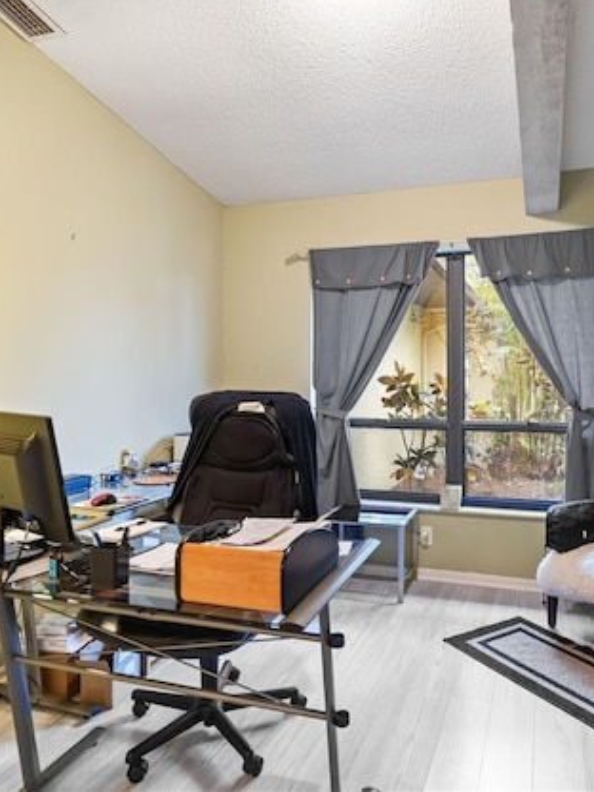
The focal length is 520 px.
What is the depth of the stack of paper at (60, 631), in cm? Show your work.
Edges: (36, 638), (92, 638)
True span ≈ 23.2 cm
Apparent span = 92 - 36 = 56 px
Depth = focal length · true span / apparent span = 520 · 23.2 / 56 = 215.4 cm
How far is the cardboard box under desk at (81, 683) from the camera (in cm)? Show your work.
Edges: (42, 681), (112, 682)
True span ≈ 28.1 cm
Apparent span = √((112 - 42)² + (682 - 681)²) = 70 px
Depth = focal length · true span / apparent span = 520 · 28.1 / 70 = 208.7 cm
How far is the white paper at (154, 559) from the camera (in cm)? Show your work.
Edges: (130, 559), (175, 559)
True span ≈ 13.4 cm
Apparent span = 175 - 130 = 45 px
Depth = focal length · true span / apparent span = 520 · 13.4 / 45 = 154.8 cm
